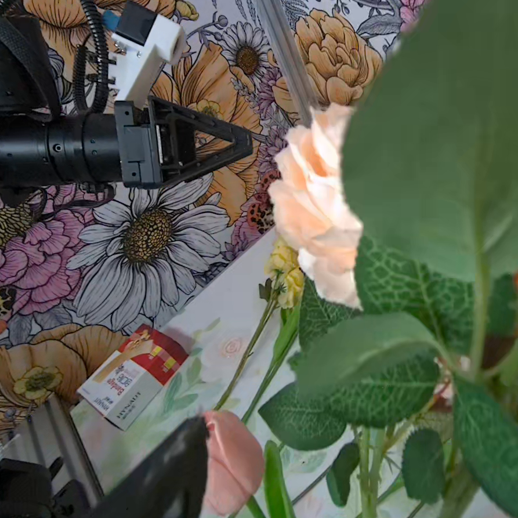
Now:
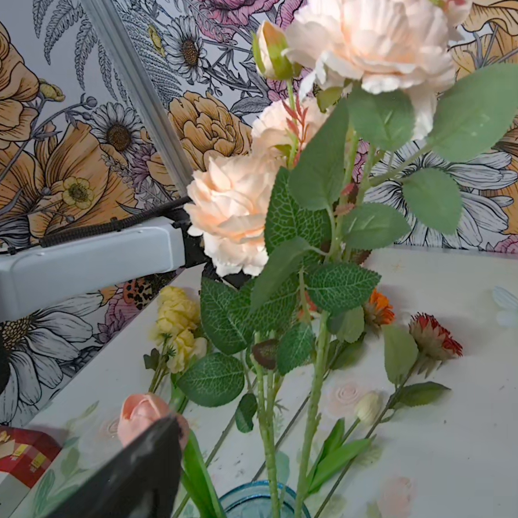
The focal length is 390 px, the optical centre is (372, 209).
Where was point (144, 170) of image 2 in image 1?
[270, 95]
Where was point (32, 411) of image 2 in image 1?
[172, 311]
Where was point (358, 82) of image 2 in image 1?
moved
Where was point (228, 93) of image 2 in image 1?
[355, 11]
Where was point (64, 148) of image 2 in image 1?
[198, 70]
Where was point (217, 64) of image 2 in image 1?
out of view
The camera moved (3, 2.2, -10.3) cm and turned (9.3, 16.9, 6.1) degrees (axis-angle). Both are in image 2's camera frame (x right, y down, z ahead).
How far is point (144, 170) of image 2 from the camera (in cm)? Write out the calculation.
In image 1: (270, 95)
Lens distortion: small, but non-square pixels can throw off triangulation
Depth ~ 90.5 cm
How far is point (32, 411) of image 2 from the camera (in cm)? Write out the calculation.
In image 1: (172, 311)
Lens distortion: small, but non-square pixels can throw off triangulation
Depth ~ 70.7 cm
